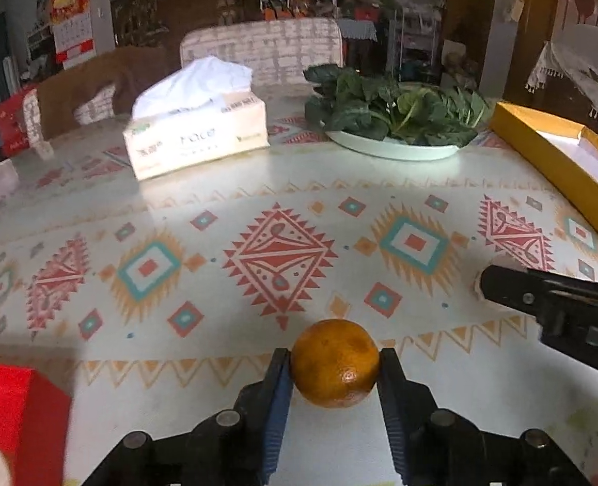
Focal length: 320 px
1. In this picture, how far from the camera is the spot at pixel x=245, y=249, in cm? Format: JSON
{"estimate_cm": 20.8}
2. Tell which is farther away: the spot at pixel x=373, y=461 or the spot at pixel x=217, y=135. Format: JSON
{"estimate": "spot at pixel x=217, y=135"}
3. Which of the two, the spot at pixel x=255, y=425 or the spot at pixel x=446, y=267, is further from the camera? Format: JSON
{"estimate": "spot at pixel x=446, y=267"}
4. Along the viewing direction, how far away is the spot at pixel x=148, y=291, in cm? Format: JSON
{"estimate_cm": 18.6}
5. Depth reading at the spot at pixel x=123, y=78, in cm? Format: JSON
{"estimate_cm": 63.2}
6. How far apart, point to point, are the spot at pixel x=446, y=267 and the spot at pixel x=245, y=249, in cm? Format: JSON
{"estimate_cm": 13.2}
